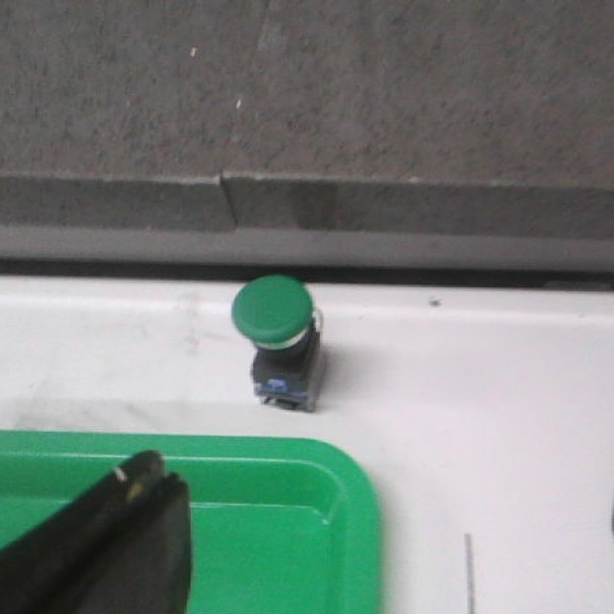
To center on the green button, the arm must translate left.
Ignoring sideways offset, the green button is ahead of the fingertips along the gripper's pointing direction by 19.2 cm.
